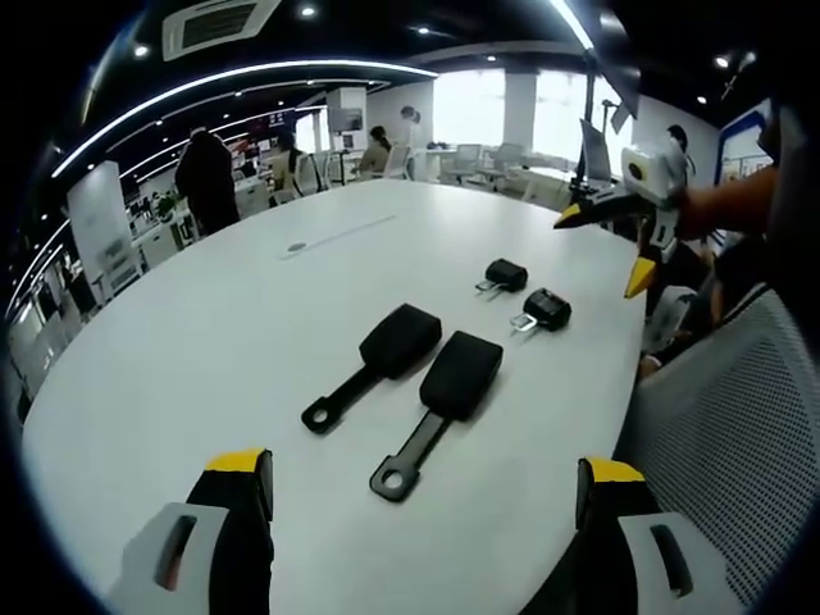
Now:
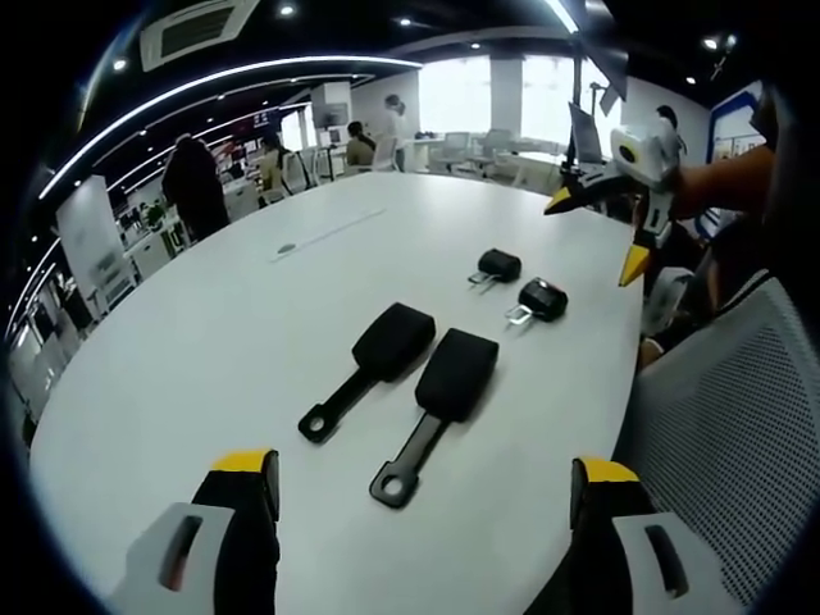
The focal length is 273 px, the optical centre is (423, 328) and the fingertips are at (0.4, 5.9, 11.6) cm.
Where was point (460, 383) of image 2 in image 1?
[463, 384]
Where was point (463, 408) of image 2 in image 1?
[465, 408]
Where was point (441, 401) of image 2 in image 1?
[444, 400]
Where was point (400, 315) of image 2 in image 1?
[407, 316]
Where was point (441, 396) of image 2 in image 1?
[444, 395]
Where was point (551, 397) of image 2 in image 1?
[553, 402]
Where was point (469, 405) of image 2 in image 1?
[472, 405]
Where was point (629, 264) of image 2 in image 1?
[635, 277]
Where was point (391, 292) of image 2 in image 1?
[399, 294]
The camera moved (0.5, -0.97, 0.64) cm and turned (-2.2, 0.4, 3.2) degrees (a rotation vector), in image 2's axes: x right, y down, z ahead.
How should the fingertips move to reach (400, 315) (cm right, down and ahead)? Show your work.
Same point in image 1: (407, 316)
Lens distortion: small
With the camera's turn undone = (407, 316) rotated by (2.2, -0.4, -3.2) degrees = (404, 306)
Disparity in y = 306 - 315 = -9 px, too small to triangulate
Depth ≈ 26.4 cm
Right of the camera = (x - centre x) * depth / focal length = (400 - 423) * 26.4 / 273 = -2.2 cm
Down from the camera = (y - centre y) * depth / focal length = (315 - 328) * 26.4 / 273 = -1.3 cm
From the fingertips = (right, down, depth) - fingertips = (-2.2, -1.3, 26.4) - (0.4, 5.9, 11.6) = (-2.6, -7.2, 14.8) cm
Would closing now pinch that exact spot? no
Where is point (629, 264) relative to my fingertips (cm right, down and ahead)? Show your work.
Same point in image 1: (635, 277)
Lens distortion: too large to triangulate
Depth ≈ 21.4 cm
Right of the camera ≈ 21.0 cm
Down from the camera ≈ -6.6 cm
From the fingertips = (right, down, depth) - fingertips = (21.0, -6.6, 21.4) - (0.4, 5.9, 11.6) = (20.6, -12.5, 9.8) cm
Would closing now pinch that exact spot? no
